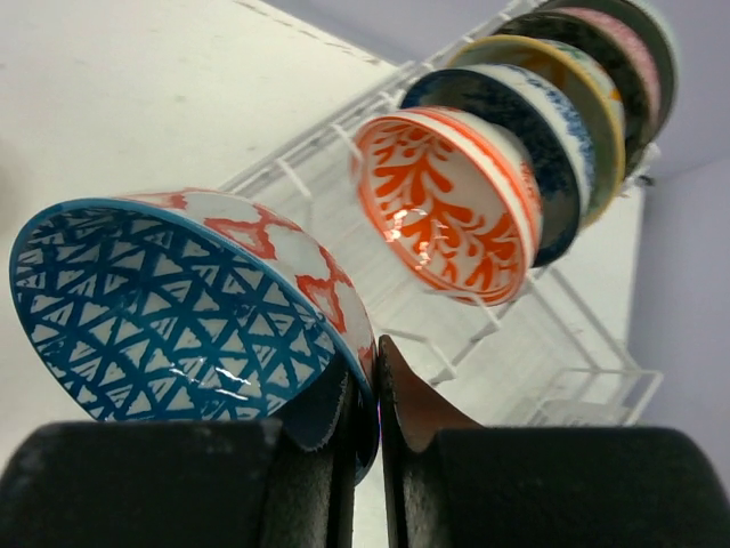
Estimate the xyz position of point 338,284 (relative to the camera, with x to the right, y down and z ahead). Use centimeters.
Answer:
(-1.0, 0.1, 12.3)

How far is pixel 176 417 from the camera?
17.5cm

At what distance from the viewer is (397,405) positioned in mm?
91

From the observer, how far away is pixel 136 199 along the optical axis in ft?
0.333

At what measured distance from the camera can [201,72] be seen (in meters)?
0.489

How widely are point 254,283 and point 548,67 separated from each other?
6.76 inches

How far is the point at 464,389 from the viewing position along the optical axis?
52.6 cm

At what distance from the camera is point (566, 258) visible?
2.018 feet

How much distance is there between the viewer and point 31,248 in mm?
124

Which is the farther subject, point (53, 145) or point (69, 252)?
point (53, 145)

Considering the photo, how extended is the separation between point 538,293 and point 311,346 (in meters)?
0.472

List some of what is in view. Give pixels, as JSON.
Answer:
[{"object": "blue-net bowl", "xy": [172, 309]}]

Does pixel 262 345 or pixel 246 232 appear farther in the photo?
pixel 262 345

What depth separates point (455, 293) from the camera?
26.4cm

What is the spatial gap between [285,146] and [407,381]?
448 mm

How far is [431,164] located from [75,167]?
369 mm

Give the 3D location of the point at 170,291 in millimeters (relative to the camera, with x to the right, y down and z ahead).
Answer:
(-78, 4, 171)

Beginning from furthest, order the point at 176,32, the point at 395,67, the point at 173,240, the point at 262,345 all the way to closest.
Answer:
the point at 395,67, the point at 176,32, the point at 262,345, the point at 173,240
